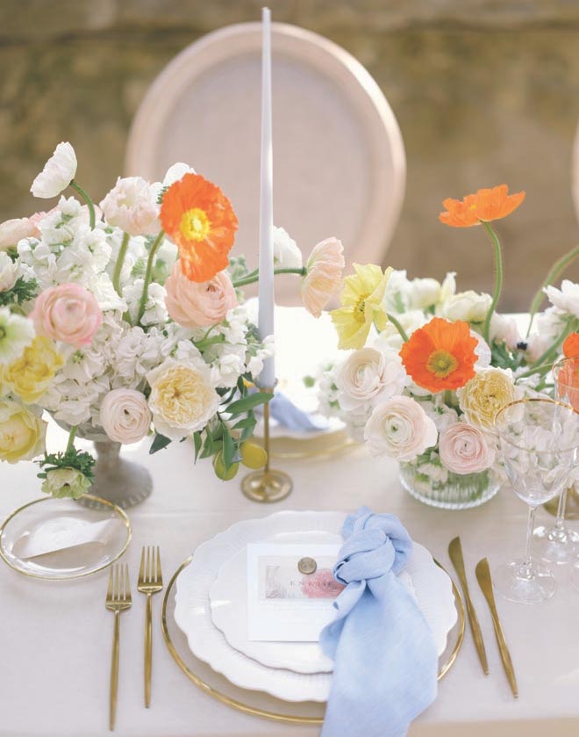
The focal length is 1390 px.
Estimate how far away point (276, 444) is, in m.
1.750
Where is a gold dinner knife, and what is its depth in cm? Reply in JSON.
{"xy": [496, 623], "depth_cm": 146.0}
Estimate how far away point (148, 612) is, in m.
1.465
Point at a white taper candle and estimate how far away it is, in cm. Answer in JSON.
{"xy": [266, 211], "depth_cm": 150.6}
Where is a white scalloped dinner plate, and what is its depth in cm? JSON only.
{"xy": [248, 667], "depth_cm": 138.1}
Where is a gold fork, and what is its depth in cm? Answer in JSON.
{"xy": [116, 606], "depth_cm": 147.3}
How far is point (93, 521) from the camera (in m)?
1.594
